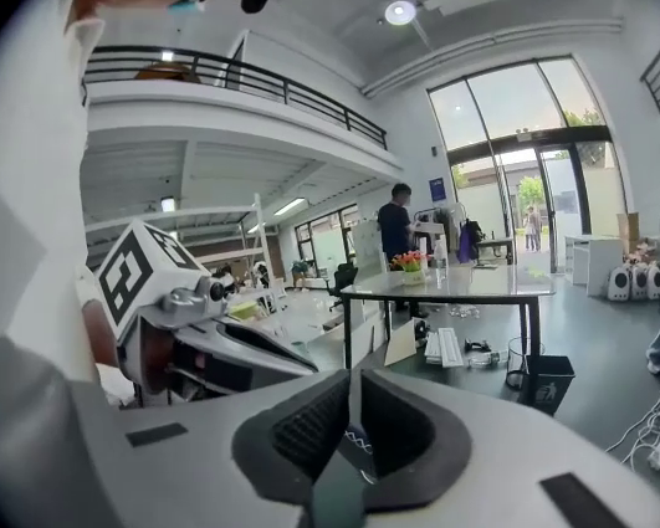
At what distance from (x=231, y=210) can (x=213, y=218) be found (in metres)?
0.52

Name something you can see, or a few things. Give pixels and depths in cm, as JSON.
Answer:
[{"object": "table", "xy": [453, 287], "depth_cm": 77.8}]

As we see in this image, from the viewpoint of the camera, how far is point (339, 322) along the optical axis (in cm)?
300.5

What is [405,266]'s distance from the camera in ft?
3.25

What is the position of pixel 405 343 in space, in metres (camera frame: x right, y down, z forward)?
(0.644, 0.686, 1.442)

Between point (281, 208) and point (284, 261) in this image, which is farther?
point (284, 261)

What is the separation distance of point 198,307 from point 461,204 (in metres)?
3.93

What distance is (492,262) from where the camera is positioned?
2.88 m

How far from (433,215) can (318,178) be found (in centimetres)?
252.4

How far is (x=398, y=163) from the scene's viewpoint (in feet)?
12.11

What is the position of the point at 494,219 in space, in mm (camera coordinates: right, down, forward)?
(3185, -947, 2850)

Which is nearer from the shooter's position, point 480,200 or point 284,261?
point 480,200

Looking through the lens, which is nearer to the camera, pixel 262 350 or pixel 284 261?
pixel 262 350

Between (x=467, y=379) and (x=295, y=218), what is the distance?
6.17 metres

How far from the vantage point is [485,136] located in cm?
258.9

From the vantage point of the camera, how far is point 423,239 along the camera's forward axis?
2447 mm

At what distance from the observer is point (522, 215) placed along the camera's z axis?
2.46 meters

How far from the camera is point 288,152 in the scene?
7.479ft
